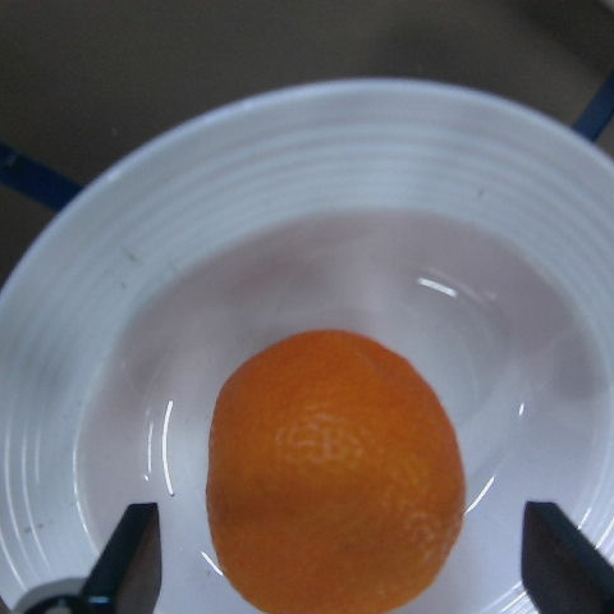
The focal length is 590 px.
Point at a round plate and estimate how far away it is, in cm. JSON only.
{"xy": [431, 218], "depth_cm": 18.2}
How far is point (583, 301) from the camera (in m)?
0.194
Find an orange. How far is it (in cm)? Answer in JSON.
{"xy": [334, 491], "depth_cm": 15.9}
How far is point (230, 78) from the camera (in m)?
0.178
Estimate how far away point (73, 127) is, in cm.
17.6
